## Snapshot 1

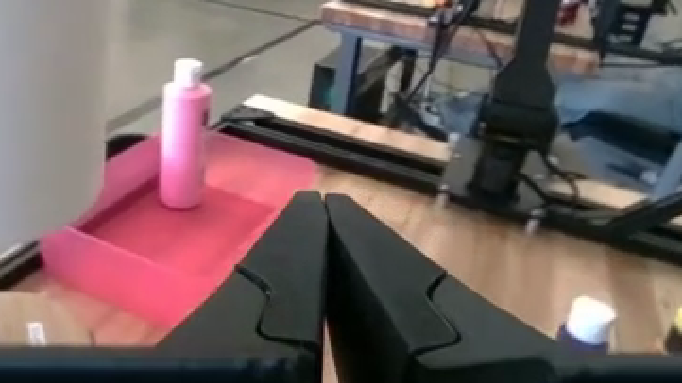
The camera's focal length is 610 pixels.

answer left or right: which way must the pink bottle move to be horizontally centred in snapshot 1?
right
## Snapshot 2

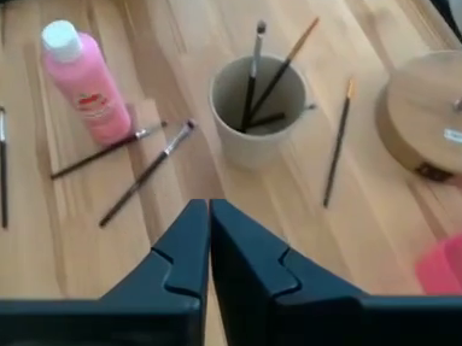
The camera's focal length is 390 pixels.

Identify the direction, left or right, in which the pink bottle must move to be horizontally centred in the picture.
right
